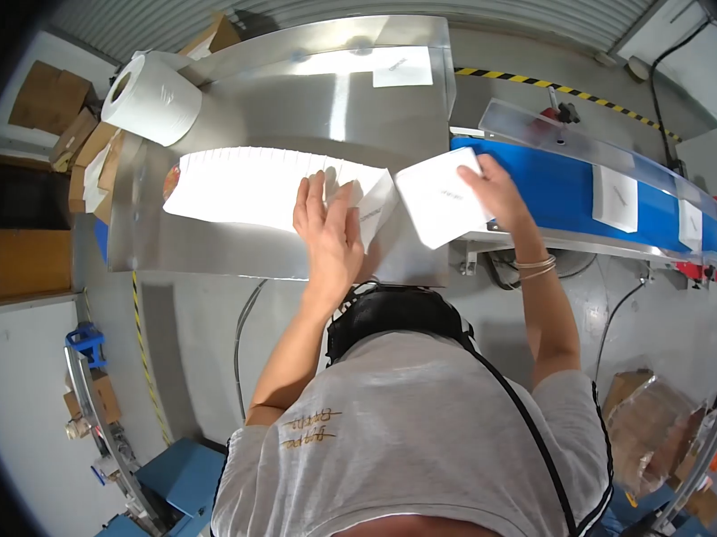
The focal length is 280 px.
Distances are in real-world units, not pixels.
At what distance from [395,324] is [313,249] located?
0.204 metres

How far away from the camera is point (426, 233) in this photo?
0.413 metres

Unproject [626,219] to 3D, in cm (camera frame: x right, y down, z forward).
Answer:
(54.9, -11.1, 35.9)

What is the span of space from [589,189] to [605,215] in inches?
2.44

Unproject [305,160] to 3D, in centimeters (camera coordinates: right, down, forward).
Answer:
(-7.6, -14.9, 35.9)

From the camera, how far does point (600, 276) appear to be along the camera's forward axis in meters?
1.096

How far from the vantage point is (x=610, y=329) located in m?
1.105

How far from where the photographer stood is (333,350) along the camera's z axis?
1.489 feet

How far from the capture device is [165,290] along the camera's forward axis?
154.3cm

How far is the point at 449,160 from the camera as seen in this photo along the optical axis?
35.4 centimetres

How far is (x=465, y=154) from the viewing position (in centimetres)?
34.3

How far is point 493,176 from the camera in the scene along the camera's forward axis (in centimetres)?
34.5

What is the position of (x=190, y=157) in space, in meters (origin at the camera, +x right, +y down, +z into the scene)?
(-0.304, -0.198, 0.399)

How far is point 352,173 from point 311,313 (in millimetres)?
186

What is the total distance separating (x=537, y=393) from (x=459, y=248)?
1.072 meters

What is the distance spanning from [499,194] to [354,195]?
201 millimetres

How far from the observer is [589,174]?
384mm

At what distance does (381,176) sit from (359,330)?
0.799ft
